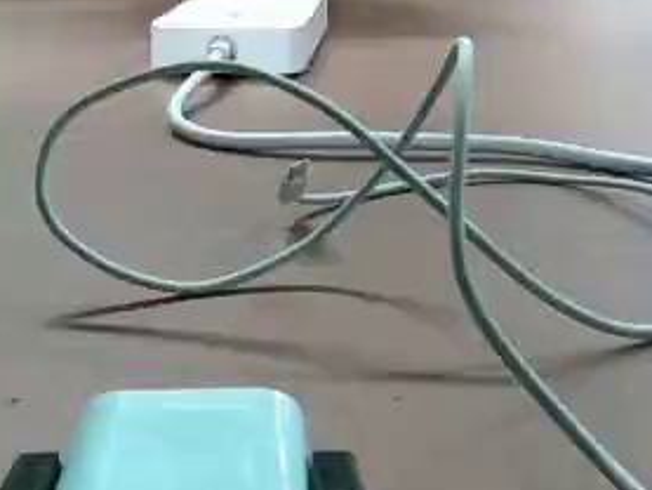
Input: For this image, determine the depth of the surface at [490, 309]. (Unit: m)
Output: 0.253 meters, roughly.
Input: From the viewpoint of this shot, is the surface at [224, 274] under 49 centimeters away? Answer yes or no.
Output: yes
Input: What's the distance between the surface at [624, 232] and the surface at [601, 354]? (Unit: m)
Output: My estimate is 0.083 meters.
